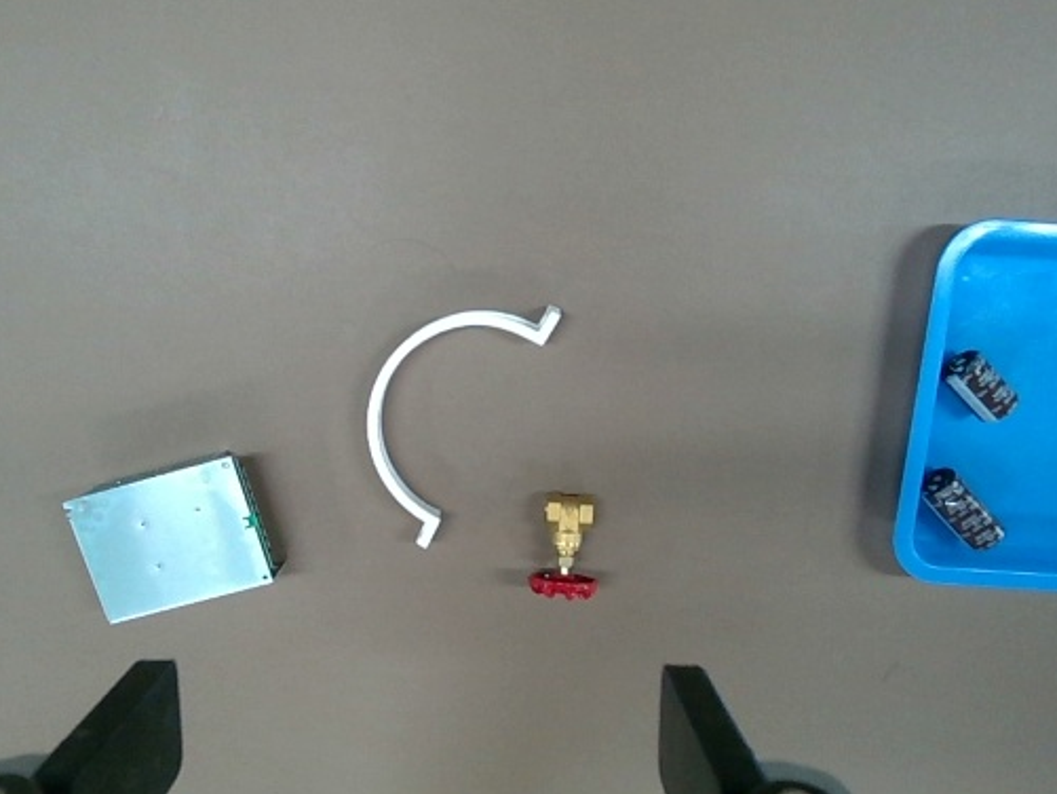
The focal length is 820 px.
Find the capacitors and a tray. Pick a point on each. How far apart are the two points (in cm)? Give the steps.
Capacitors: pixel (984, 387), depth ≈ 57.3 cm
Tray: pixel (1055, 307), depth ≈ 59.2 cm
Offset in the image plane ≈ 8.7 cm
Depth offset = 59.2 - 57.3 = 1.9 cm
Distance = √(offset in the image plane² + depth offset²) = √(8.7² + 1.9²) = 8.9 cm
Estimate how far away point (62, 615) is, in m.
0.64
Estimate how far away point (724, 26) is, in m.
0.56
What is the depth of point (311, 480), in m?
0.62
